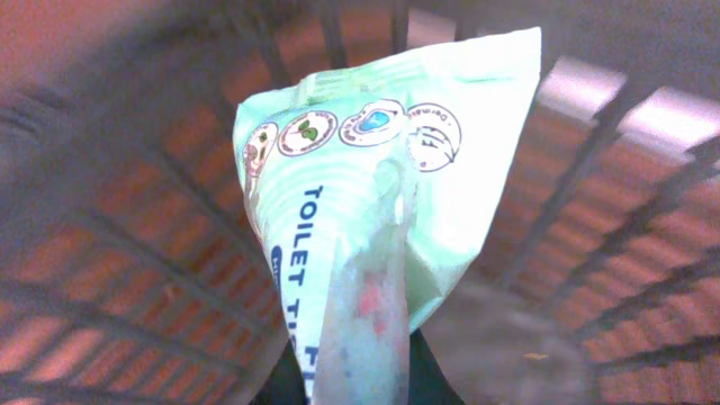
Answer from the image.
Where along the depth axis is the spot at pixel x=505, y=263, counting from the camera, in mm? Depth: 265 mm.
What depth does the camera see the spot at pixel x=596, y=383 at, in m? It's roughly 0.246 m from the lens.
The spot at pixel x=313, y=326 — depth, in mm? It's about 65 mm away.
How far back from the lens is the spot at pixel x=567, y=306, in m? 0.253 m from the camera.
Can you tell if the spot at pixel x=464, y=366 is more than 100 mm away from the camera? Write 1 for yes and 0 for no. 1
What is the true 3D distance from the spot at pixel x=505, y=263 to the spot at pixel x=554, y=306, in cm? Close to 4.6 cm.
